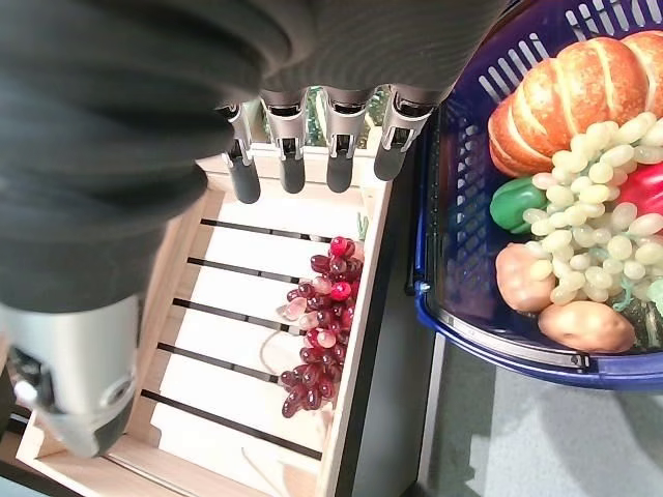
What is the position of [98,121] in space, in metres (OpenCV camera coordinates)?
(-0.028, -0.019, 0.042)

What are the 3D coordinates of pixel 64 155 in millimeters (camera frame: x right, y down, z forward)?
(-33, -15, 42)

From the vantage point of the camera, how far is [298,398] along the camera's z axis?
0.41 m

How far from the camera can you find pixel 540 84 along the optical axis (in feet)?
1.26

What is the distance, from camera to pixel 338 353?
392 mm

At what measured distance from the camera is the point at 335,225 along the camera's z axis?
1.732ft

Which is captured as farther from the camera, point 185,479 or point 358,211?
point 358,211

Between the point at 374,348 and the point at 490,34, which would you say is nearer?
the point at 374,348

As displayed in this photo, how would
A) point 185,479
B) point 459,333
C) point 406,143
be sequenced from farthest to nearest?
1. point 185,479
2. point 459,333
3. point 406,143

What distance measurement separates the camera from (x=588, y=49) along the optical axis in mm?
358

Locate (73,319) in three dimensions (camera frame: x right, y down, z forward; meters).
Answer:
(-0.041, 0.009, 0.055)

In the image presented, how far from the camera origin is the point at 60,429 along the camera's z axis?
0.223 feet

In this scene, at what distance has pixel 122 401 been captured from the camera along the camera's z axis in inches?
2.83

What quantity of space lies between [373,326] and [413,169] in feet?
0.69

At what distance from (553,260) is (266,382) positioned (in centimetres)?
41.3

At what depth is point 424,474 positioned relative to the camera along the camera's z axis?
682 mm

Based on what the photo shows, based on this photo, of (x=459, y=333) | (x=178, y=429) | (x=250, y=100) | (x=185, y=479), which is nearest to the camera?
(x=250, y=100)

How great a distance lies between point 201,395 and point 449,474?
52.2 cm

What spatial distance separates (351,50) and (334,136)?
0.07 metres

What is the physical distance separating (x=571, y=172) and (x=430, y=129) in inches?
6.72

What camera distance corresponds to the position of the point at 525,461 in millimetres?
582

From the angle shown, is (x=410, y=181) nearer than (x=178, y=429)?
Yes

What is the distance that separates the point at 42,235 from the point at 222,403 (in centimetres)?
50.4
